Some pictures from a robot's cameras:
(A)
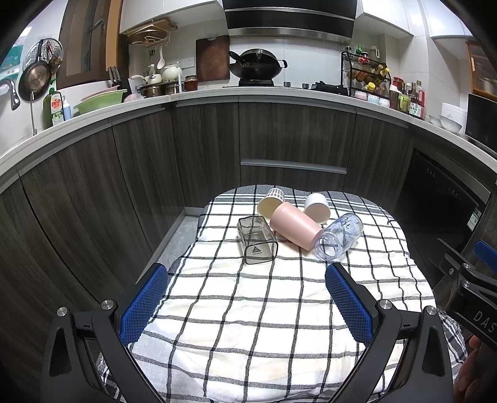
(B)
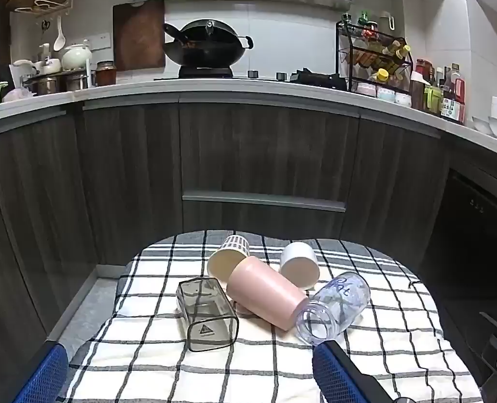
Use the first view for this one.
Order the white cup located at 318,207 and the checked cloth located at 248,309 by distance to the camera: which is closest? The checked cloth.
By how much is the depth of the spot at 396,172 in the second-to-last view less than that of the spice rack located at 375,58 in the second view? 35.9 centimeters.
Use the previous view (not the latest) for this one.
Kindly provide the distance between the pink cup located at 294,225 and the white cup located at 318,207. 9.9 centimeters.
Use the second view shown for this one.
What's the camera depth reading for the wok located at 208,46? 99.7 centimeters.
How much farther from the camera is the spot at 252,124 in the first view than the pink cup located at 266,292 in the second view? 49.5 centimeters.
